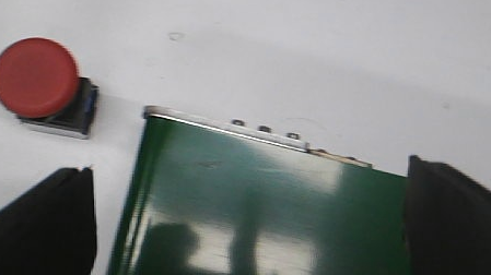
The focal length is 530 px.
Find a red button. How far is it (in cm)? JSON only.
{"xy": [35, 72], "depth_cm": 24.6}
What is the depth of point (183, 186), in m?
0.247
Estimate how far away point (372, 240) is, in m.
0.252
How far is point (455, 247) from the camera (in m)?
0.096
